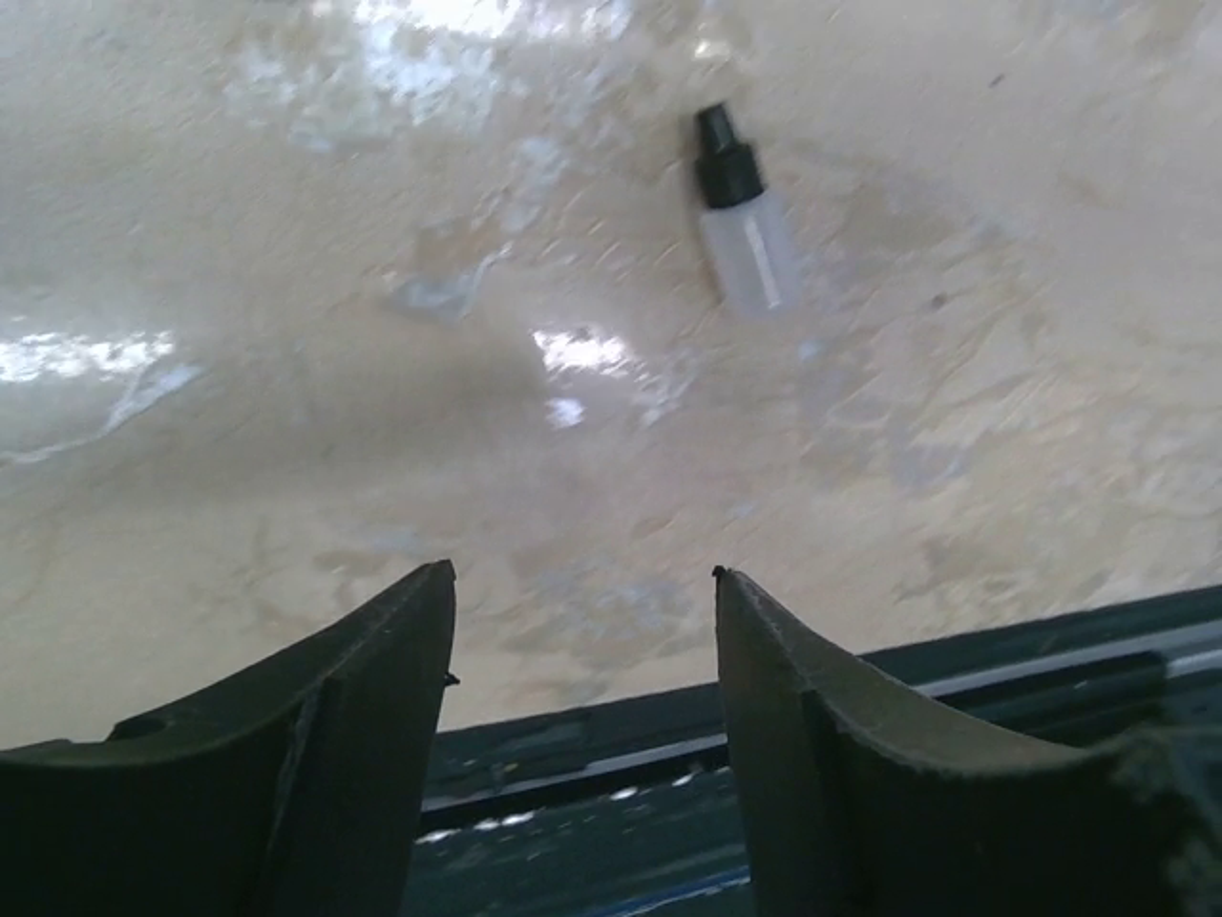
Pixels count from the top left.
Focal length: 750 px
> Can you estimate how wide the black cap actually is? Say it as you would aloud.
fourteen millimetres
> The black cap length? Say it as you would aloud.
twenty-four millimetres
